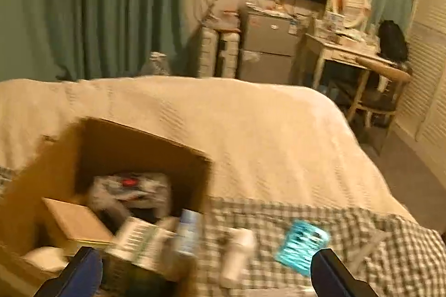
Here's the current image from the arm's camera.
How far are the teal blister tray at x=302, y=247 and the open cardboard box at x=33, y=226 from each other? In centimetres, please.
Answer: ~42.8 centimeters
Edge to edge, how wide is the white bottle at x=237, y=258? In centimetres, please.
Answer: ~4.5 centimeters
Between the open cardboard box at x=33, y=226 and the teal blister tray at x=302, y=247, which is further from where the shot was taken?
Answer: the teal blister tray
The white bottle at x=237, y=258 — depth? In centimetres, please.
Answer: ~41.3 centimeters
